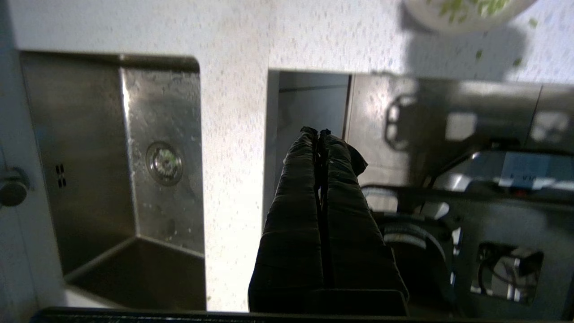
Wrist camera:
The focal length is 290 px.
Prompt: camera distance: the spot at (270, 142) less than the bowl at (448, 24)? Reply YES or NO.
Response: NO

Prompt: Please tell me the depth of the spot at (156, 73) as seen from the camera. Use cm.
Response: roughly 72.0 centimetres

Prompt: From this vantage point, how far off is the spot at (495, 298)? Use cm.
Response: roughly 31.5 centimetres

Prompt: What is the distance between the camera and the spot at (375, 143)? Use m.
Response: roughly 1.299 metres

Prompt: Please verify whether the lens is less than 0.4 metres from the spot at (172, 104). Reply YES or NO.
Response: NO

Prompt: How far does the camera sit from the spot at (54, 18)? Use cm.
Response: roughly 47.5 centimetres

